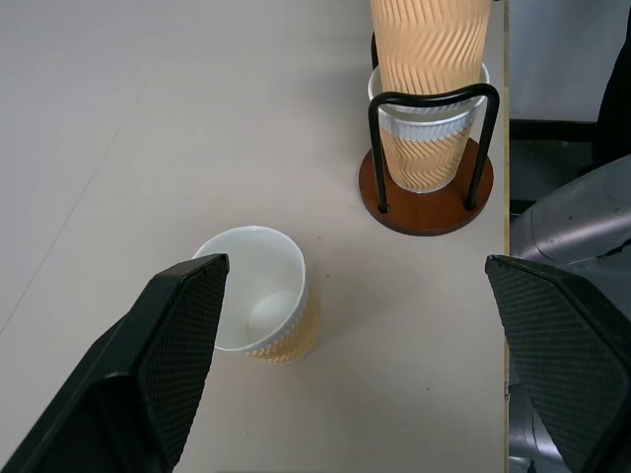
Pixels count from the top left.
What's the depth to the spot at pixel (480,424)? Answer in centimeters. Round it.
24 centimeters.
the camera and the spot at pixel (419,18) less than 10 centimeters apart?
No.
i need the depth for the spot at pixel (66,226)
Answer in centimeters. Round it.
38 centimeters.
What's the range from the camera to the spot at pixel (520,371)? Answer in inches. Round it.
4 inches.
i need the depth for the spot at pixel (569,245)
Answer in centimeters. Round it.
43 centimeters.
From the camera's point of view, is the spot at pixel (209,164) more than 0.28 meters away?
Yes.
